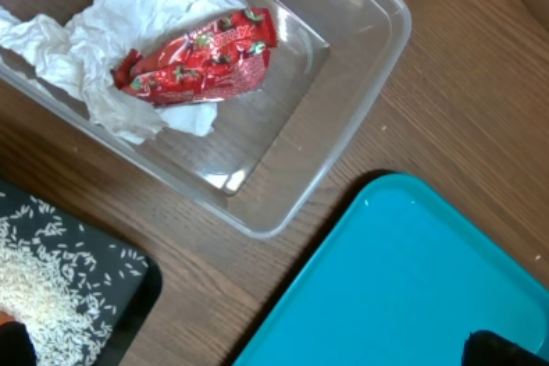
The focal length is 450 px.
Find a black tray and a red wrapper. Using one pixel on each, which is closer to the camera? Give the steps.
Black tray: pixel (131, 292), depth ≈ 36.8 cm
Red wrapper: pixel (209, 66), depth ≈ 30.7 cm
Comparison: 30.7 < 36.8
Answer: red wrapper
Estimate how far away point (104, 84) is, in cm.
28.6
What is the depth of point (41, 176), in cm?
34.5
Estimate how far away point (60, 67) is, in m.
0.290
